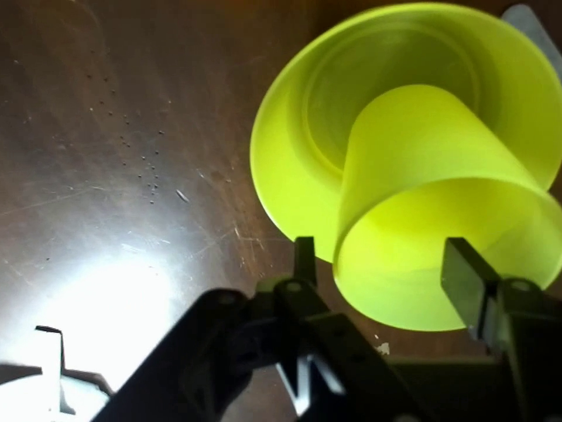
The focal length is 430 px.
depth at the yellow bowl seen at 291,158	20.3 cm.
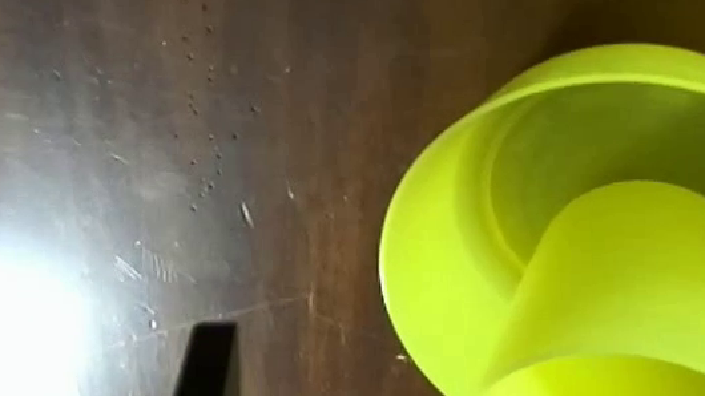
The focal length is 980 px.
depth at the yellow bowl seen at 442,253	28.1 cm.
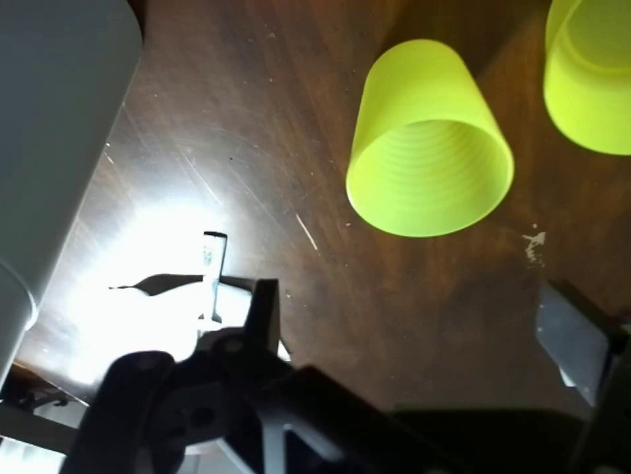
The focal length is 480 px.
depth at the yellow cup seen at 429,145	27.4 cm.
